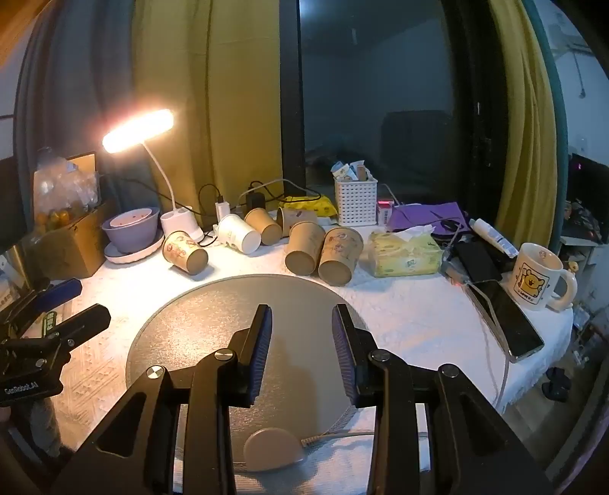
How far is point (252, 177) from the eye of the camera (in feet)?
1.850

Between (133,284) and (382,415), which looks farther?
(133,284)

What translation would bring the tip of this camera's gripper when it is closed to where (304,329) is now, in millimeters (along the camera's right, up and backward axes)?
(2, -62, -153)

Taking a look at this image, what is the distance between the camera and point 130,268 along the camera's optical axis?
0.419 meters

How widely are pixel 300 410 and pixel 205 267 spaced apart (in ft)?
1.052

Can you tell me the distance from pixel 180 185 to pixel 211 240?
0.530 ft

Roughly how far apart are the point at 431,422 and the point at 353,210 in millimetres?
528

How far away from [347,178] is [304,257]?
0.881 ft

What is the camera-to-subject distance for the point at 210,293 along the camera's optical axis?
1.160 feet

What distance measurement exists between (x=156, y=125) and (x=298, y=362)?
0.457 meters

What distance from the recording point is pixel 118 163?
1.509 ft

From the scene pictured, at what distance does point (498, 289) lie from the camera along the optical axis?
0.918 ft

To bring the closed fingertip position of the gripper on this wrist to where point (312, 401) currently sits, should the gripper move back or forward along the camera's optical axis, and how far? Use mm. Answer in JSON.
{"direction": "forward", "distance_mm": 63}

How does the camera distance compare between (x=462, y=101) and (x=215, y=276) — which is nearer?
(x=215, y=276)

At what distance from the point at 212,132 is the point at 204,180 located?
0.408ft

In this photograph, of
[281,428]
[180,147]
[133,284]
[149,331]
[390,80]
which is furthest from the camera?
[390,80]

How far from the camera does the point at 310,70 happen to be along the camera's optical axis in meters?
0.538

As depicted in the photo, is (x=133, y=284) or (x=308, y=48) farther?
(x=308, y=48)

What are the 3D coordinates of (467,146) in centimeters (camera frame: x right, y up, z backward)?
(71.0, 44.5, -74.8)

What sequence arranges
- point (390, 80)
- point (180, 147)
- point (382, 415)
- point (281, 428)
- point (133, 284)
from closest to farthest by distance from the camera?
point (382, 415) → point (281, 428) → point (133, 284) → point (180, 147) → point (390, 80)

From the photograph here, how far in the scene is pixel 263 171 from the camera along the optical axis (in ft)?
1.857

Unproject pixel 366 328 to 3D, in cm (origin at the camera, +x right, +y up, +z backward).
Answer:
(8.1, -9.8, -27.6)

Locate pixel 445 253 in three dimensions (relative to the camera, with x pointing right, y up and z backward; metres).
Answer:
(0.285, -0.005, -0.407)

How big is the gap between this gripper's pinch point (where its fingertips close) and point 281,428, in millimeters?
129

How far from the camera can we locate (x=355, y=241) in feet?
1.224

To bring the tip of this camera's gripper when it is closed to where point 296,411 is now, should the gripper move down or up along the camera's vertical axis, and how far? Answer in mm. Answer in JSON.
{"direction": "down", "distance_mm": 114}

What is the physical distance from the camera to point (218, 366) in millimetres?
70
